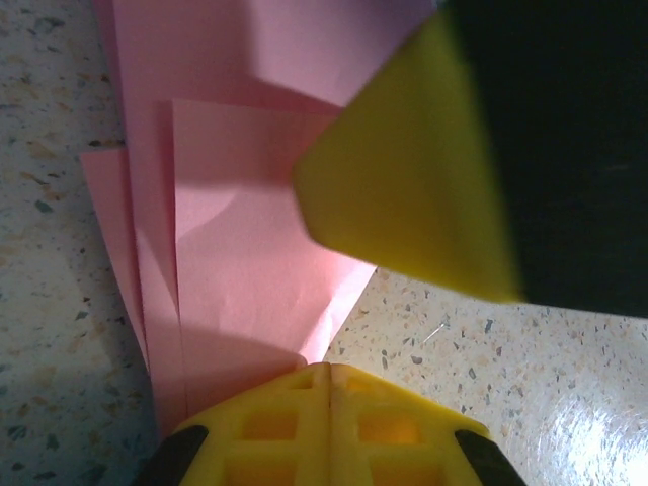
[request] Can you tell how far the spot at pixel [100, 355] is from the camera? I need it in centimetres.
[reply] 7.7 centimetres
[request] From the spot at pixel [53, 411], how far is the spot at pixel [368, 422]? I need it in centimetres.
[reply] 5.8 centimetres
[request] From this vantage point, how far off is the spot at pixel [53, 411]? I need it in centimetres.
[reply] 7.2 centimetres
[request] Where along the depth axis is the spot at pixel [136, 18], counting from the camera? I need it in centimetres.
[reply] 9.6 centimetres
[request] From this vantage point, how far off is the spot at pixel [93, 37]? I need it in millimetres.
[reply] 91 millimetres
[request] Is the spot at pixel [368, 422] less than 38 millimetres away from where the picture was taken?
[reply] No
